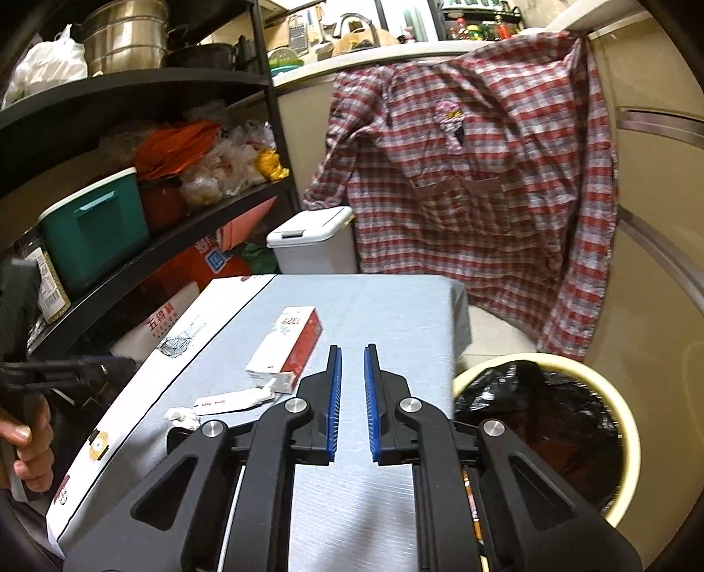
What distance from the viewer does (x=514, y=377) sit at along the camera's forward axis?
0.824 feet

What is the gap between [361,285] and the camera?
1.519 feet

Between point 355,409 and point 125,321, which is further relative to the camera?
point 125,321

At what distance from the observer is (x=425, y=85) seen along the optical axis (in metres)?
0.567

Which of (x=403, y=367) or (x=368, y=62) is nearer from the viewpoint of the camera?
(x=403, y=367)

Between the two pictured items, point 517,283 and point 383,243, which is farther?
point 383,243

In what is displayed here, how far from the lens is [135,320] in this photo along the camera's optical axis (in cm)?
42.1

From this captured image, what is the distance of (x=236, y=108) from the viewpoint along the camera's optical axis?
74.7 cm

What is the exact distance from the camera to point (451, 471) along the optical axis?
0.052 metres

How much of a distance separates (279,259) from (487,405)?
0.638 metres

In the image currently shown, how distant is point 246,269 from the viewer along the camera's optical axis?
776 mm

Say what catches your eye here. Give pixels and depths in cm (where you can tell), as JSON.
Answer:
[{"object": "tube", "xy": [233, 400], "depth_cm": 28.4}, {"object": "black shelf rack", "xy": [147, 86]}, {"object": "white box", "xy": [277, 347], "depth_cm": 30.1}, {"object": "hanging plaid shirt", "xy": [474, 185], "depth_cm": 58.8}, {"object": "yellow trash bin", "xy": [625, 422]}, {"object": "white lidded bin", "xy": [315, 240], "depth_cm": 65.8}]

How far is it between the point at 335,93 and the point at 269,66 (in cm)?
27.6

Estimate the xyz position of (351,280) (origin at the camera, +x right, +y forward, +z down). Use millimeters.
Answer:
(-1, 485, -15)

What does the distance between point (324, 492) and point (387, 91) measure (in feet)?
2.836

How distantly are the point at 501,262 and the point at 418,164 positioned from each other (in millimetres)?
364

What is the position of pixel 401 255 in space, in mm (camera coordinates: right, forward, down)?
(165, 879, -110)

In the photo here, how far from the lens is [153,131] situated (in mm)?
419
